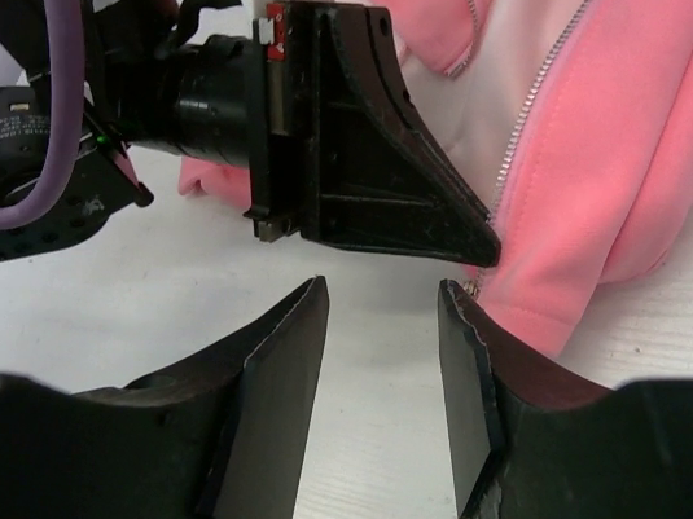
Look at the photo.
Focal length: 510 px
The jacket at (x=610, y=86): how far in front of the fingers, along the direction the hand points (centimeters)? 8.8 cm
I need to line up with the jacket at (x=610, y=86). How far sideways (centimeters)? Right 8.7 cm
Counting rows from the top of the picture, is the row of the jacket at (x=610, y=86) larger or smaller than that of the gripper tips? Smaller
